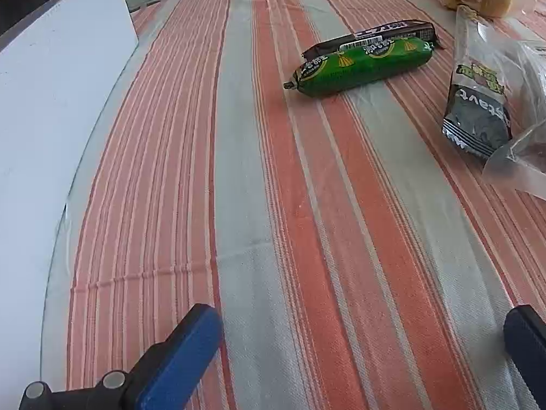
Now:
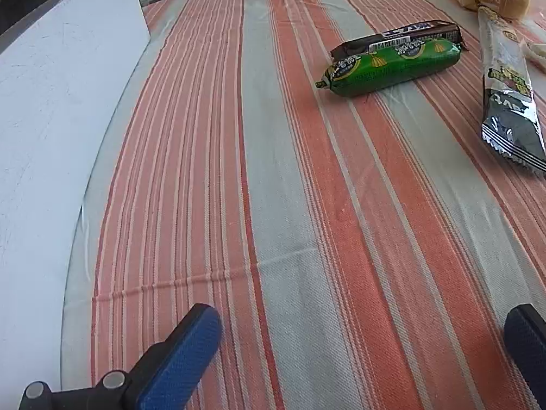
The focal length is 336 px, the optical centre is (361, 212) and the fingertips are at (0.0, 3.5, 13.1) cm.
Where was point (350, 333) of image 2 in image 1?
[299, 326]
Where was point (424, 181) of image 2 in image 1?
[383, 178]
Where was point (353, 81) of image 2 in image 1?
[319, 81]
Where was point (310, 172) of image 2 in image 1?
[272, 170]
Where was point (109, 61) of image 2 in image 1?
[96, 65]
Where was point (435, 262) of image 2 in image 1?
[387, 258]
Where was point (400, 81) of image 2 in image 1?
[370, 80]
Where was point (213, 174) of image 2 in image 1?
[184, 172]
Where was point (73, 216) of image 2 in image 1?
[57, 213]
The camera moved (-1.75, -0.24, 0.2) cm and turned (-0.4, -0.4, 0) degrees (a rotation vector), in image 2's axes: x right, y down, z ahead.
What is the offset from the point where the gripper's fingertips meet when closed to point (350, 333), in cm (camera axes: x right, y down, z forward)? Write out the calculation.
In image 1: (299, 326)
Lens distortion: too large to triangulate
Estimated depth ~ 11.0 cm
Right of the camera = (x - centre x) * depth / focal length = (350 - 361) * 11.0 / 336 = -0.4 cm
Down from the camera = (y - centre y) * depth / focal length = (333 - 212) * 11.0 / 336 = 4.0 cm
From the fingertips = (right, down, depth) - fingertips = (-0.4, 4.0, 11.0) - (0.0, 3.5, 13.1) = (-0.4, 0.5, -2.1) cm
Is that point where the fingertips would close? yes
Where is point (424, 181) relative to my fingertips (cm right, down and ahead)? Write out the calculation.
In image 1: (383, 178)
Lens distortion: small
Without the rotation = (383, 178) rotated by (0.4, 0.4, 0) degrees = (385, 176)
Parallax in x = 385 - 424 = -39 px
Pixels from centre = 385 - 361 = 24 px
Depth = (focal length * move right - pixels from centre * move ahead) / parallax = (336 * (-1.75) - 24 * 0.2) / (-39) = (-588 - 4.8) / (-39) = -592.8 / (-39) = 15.2 cm
Right of the camera = (x - centre x) * depth / focal length = (424 - 361) * 15.2 / 336 = 2.8 cm
Down from the camera = (y - centre y) * depth / focal length = (181 - 212) * 15.2 / 336 = -1.4 cm
From the fingertips = (right, down, depth) - fingertips = (2.8, -1.4, 15.2) - (0.0, 3.5, 13.1) = (2.8, -4.9, 2.1) cm
Is that point where the fingertips would close? no
